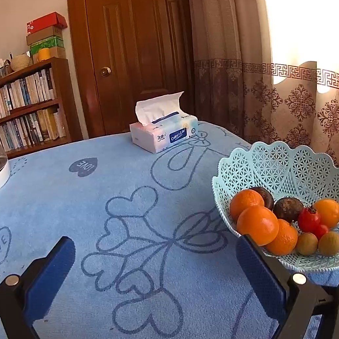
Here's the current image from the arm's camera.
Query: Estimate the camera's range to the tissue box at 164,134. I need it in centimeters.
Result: 39.0 centimeters.
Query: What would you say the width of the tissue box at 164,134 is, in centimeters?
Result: 12.6 centimeters.
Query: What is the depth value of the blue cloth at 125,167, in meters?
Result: 0.363 meters.
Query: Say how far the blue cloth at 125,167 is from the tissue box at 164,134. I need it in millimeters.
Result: 102 millimeters.
